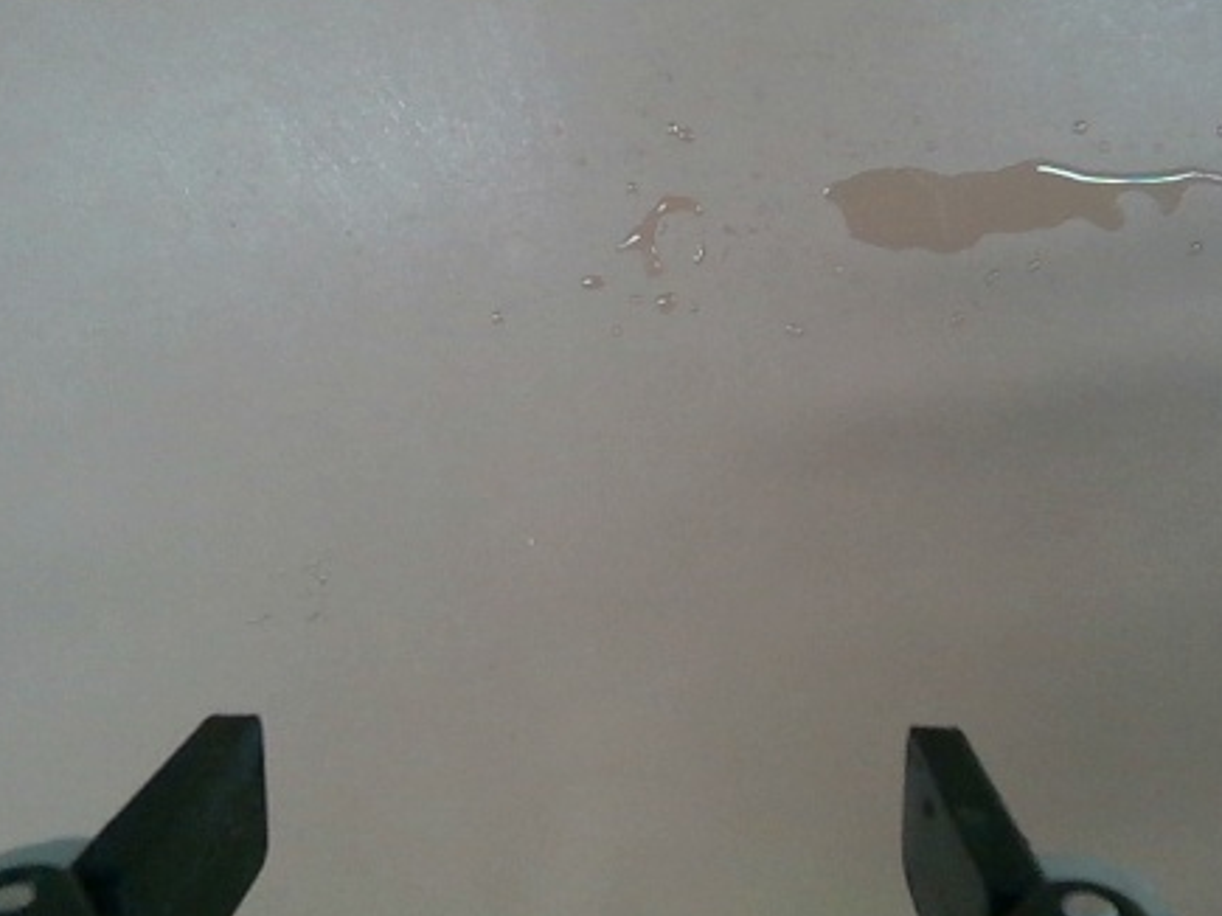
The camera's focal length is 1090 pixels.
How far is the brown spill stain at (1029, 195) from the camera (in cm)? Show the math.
Actual size ≈ 3.7 cm
Edges: (1028, 161), (1031, 228)
Size in the image = √((1031 − 1028)² + (228 − 161)²) = 67 px
Depth = focal length × actual size / size in the image = 1090 × 3.7 / 67 = 60.2 cm
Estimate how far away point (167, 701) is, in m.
0.663
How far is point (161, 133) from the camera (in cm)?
60.3
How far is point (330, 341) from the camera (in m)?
0.623
